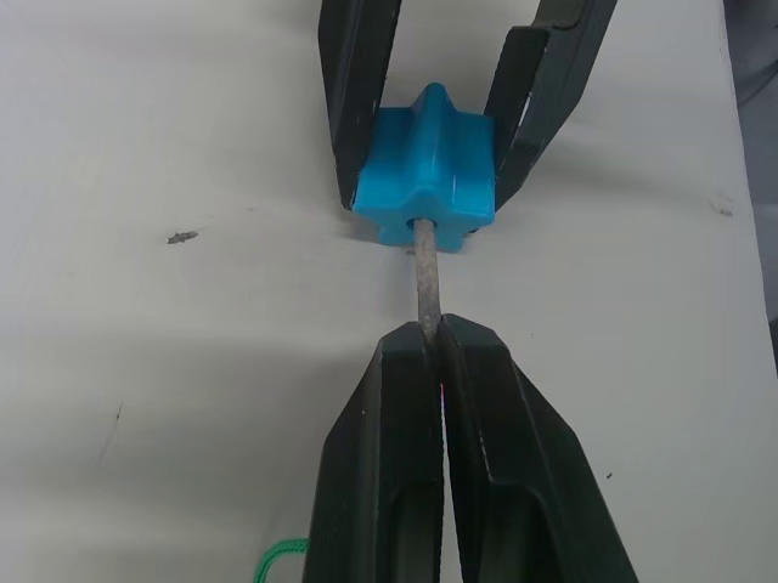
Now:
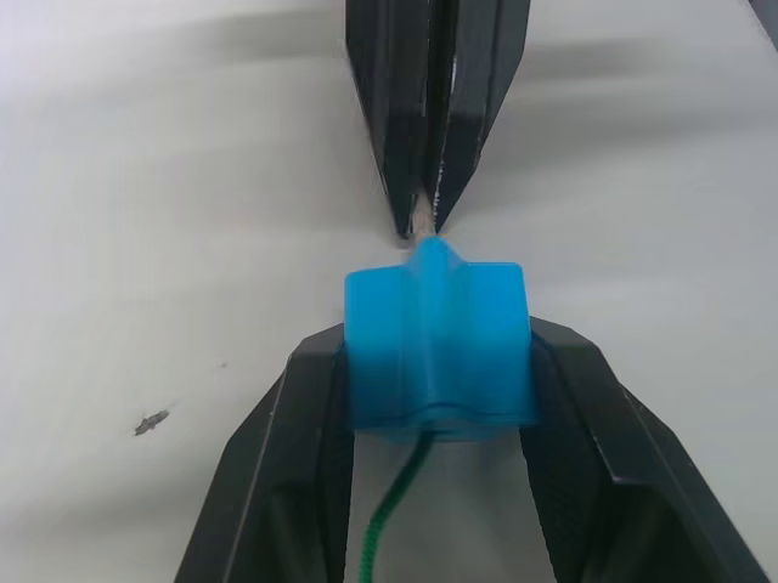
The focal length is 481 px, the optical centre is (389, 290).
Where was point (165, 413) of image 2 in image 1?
[195, 234]
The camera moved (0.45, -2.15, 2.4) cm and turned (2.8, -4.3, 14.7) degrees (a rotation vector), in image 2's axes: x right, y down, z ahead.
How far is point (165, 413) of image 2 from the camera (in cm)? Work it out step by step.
Same point in image 1: (195, 234)
Lens distortion: small
Corrected for the turn = (195, 234) rotated by (-2.8, 4.3, -14.7) degrees = (231, 304)
Shift in y = 304 - 413 = -109 px
Pixels from centre = 304 - 290 = 14 px
Depth = (focal length × move down - pixels from centre × move ahead) / shift = (481 × (-2.15) - 14 × 2.4) / (-109) = (-1034.15 - 33.6) / (-109) = -1067.75 / (-109) = 9.8 cm
